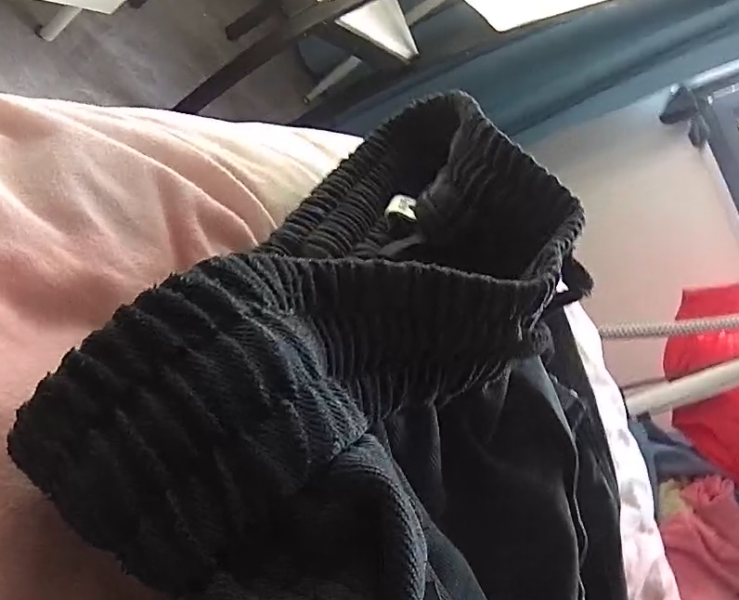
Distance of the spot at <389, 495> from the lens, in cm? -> 11.0 centimetres
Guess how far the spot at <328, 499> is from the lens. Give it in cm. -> 10.9 centimetres
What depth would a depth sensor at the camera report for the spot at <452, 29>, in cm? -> 166.1 centimetres
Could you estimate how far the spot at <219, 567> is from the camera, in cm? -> 10.2 centimetres
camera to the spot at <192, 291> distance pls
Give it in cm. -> 11.7 centimetres
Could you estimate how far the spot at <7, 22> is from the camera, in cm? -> 111.5 centimetres
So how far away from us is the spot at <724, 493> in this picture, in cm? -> 129.9 centimetres
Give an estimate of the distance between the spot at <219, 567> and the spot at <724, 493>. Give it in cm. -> 147.0 centimetres
